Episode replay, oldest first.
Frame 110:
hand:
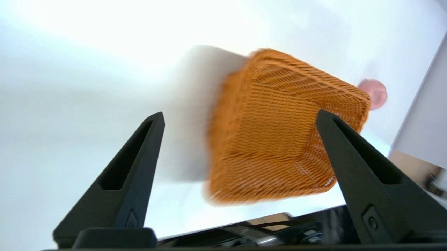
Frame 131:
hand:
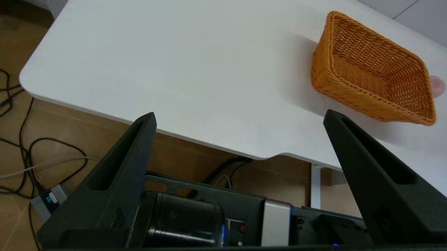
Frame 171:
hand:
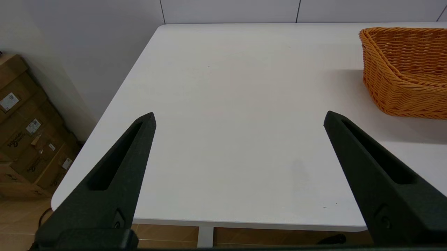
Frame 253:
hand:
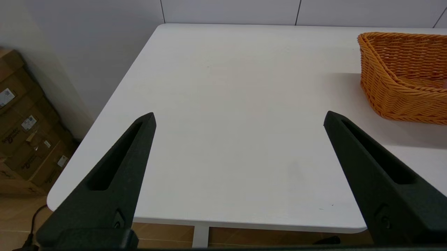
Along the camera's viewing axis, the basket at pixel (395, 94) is 12.9 inches out.
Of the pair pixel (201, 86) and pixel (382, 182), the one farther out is pixel (201, 86).
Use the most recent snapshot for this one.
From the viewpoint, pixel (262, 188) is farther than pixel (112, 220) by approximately 8.9 inches.
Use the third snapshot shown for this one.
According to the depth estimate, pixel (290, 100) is 16.3 inches from the camera.
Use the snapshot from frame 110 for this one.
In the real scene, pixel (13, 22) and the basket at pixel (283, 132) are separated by 14.6 inches, point to point.
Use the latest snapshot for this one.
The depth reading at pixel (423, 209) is 2.6 inches.
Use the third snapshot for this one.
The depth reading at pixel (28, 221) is 38.5 inches.
